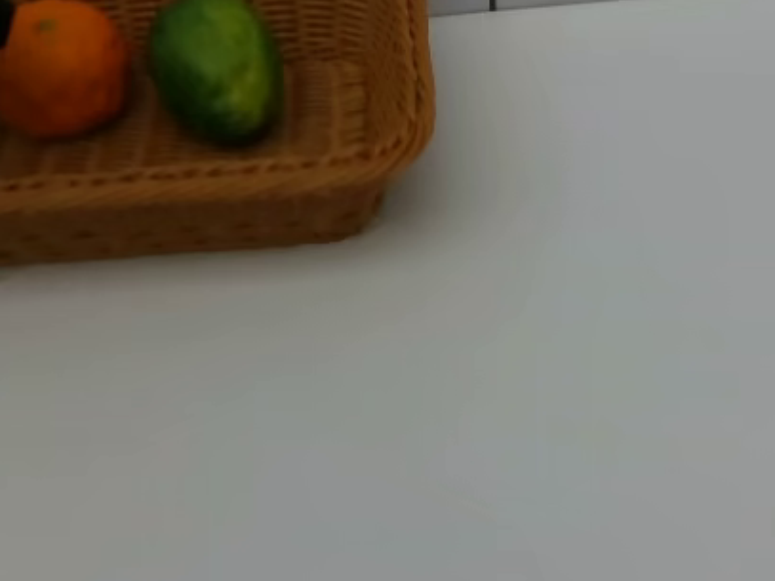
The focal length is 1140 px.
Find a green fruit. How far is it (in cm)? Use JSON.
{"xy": [216, 61], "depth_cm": 55.6}
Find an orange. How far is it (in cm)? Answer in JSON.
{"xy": [56, 84], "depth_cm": 57.1}
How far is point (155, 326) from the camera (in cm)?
51.0
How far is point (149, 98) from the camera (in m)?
0.63
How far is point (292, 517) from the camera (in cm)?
43.1
